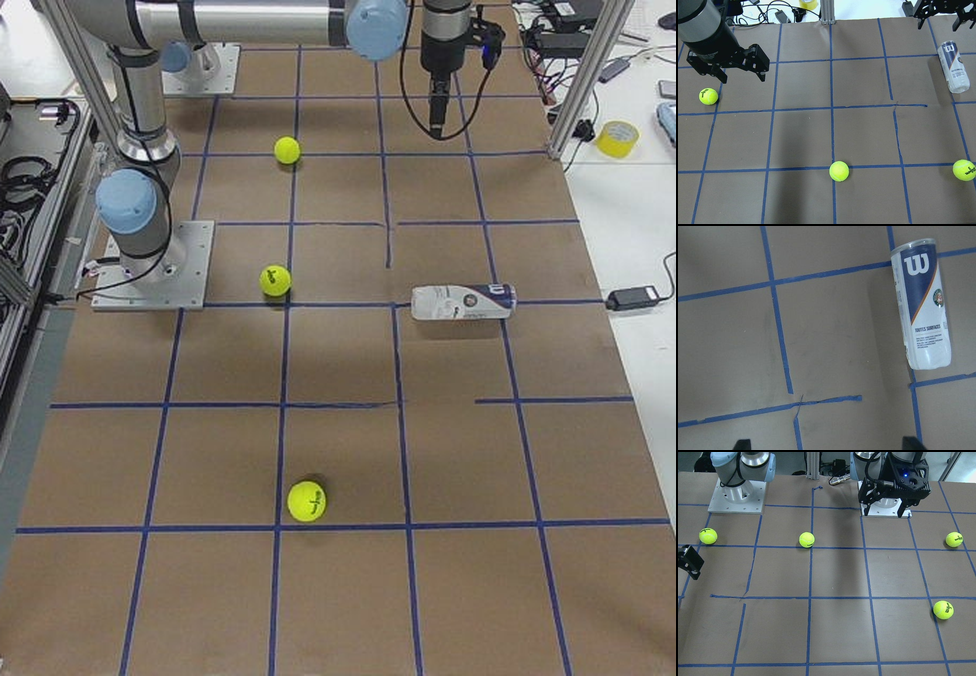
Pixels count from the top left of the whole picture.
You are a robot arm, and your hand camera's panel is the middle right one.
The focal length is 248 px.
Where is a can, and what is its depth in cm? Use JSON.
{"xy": [920, 305], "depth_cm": 41.4}
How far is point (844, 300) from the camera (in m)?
0.478
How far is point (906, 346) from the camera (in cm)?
44.8
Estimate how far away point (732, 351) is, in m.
0.480
